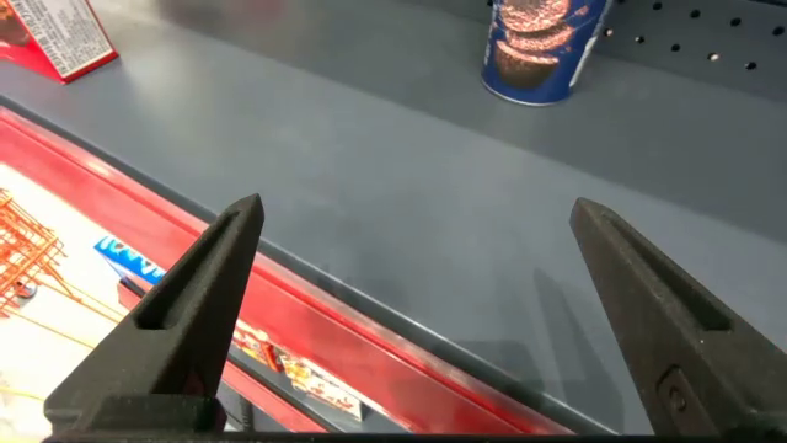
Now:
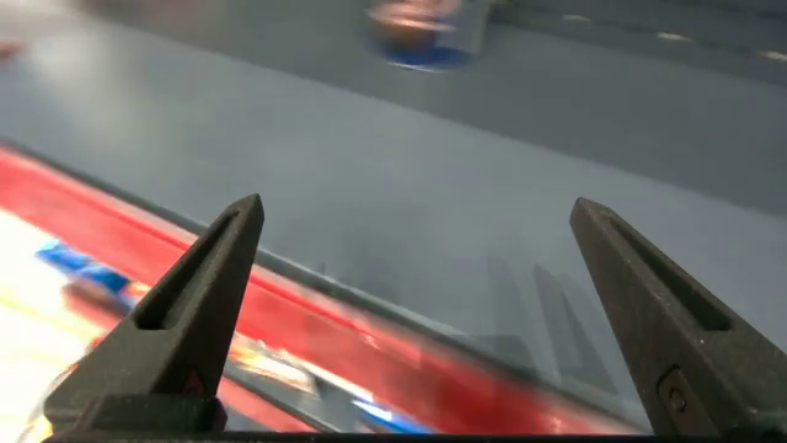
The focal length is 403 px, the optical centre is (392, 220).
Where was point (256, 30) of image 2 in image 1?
[342, 47]
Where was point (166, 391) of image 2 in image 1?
on the gripper
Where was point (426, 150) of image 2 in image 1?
[532, 200]
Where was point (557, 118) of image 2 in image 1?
[681, 173]
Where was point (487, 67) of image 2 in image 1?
[595, 106]
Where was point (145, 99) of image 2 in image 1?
[231, 117]
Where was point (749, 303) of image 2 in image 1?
out of view
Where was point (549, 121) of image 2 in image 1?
[671, 175]
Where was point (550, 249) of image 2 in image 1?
hidden
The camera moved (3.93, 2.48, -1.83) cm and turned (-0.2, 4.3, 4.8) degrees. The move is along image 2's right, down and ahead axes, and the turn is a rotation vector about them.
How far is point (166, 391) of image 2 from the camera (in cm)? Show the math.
Match in image 1: it moves with the camera, so can't triangulate
Estimated depth ≈ 6.7 cm
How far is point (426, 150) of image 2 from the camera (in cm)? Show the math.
Match in image 1: (532, 200)
Lens distortion: small
Without the rotation = (532, 200) rotated by (0.2, -4.3, -4.8) degrees = (497, 189)
Shift in x = 497 − 426 = 71 px
Pixels from centre = 497 − 392 = 105 px
Depth = (focal length × move right − pixels from centre × move ahead) / shift = (403 × 3.93 − 105 × (-1.83)) / 71 = (1583.79 − (-192.15)) / 71 = 1775.94 / 71 = 25.0 cm
